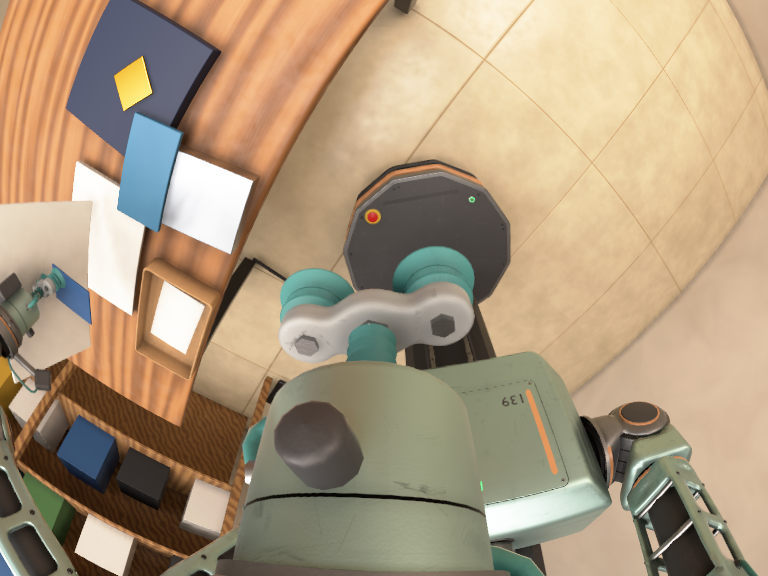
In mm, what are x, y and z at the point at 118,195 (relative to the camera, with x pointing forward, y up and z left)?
(391, 145, 415)

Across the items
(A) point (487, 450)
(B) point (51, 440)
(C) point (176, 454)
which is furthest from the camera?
(C) point (176, 454)

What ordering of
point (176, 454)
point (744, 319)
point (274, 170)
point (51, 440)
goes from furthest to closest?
point (176, 454) > point (744, 319) > point (51, 440) > point (274, 170)

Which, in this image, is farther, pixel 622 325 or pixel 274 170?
pixel 622 325

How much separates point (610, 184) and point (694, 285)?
100.8 centimetres

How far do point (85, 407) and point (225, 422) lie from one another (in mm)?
946

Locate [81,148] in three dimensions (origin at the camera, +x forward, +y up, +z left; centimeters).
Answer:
(35.6, 23.3, 50.5)

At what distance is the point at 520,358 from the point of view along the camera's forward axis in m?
0.484

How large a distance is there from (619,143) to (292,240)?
56.39 inches

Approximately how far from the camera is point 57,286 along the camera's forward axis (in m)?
0.287

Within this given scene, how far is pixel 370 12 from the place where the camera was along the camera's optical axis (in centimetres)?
29.5

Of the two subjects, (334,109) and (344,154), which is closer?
(334,109)

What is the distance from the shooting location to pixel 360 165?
1.151 meters

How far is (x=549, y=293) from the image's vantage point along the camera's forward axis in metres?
1.459

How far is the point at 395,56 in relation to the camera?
92.9cm

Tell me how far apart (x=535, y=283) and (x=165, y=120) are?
1.487m

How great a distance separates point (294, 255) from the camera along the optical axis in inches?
53.43

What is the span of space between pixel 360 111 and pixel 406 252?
520mm

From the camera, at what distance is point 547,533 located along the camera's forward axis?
0.324 m

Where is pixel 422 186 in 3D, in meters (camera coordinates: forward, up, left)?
(0.941, 0.298, -0.113)

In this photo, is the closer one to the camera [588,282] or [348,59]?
[348,59]

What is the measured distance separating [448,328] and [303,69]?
0.376 meters

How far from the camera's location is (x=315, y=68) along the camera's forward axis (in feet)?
1.095
